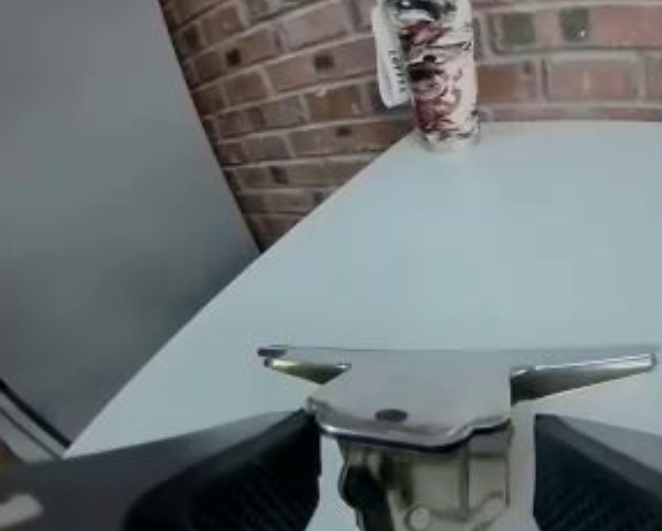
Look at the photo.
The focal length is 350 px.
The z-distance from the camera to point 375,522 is 8.5cm.
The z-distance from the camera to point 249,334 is 19.8cm.
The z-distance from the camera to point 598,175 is 20.8cm.
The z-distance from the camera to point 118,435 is 16.8cm.
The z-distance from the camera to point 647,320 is 10.8cm.
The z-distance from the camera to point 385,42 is 30.1cm.
